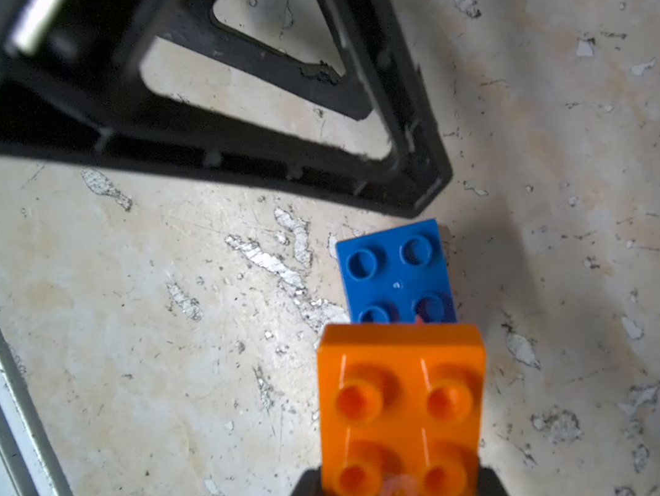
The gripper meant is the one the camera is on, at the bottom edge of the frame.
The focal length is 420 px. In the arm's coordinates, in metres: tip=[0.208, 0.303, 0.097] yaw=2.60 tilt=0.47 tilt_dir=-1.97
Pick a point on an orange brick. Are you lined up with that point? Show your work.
Orange brick: at (403, 401)
Spot straight below the gripper: (386, 492)
Offset right in the image ≈ 0.005 m
Offset up in the image ≈ 0.025 m
Image right, in the arm's axes = (cos(yaw), sin(yaw)) = (cos(2.60), sin(2.60)) = (-0.857, 0.516)
Image up, in the arm's axes = (-sin(yaw), cos(yaw)) = (-0.516, -0.857)
Move = offset right · image right + offset up · image up = 0.005 · (-0.857, 0.516) + 0.025 · (-0.516, -0.857) = (-0.017, -0.019) m
Goal = tip + move = (0.208, 0.303) + (-0.017, -0.019) = (0.191, 0.284) m
Length of the move = √((-0.017)² + (-0.019)²) = 0.025 m
Lined up (within 0.02 m)? 0.025 ≥ 0.02, so no
